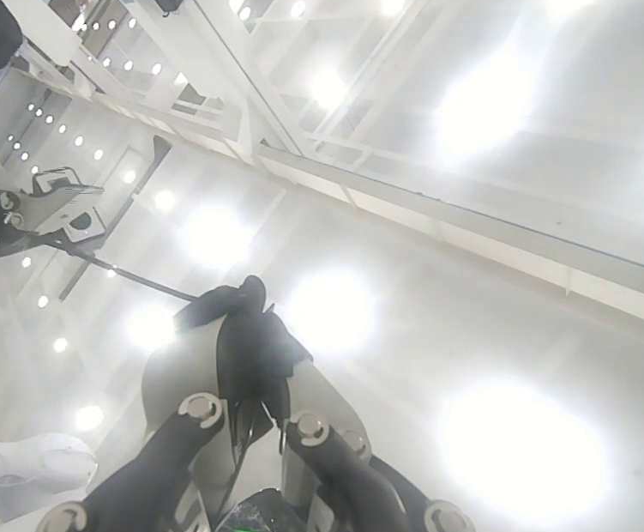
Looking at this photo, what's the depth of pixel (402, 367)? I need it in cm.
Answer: 275.6 centimetres
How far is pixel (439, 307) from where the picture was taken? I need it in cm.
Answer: 291.3 centimetres
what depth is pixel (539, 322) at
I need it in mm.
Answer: 2572 millimetres
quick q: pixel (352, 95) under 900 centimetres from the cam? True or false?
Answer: True
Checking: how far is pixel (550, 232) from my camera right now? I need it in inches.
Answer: 93.3 inches
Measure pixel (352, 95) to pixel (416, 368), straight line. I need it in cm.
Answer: 264.8 centimetres
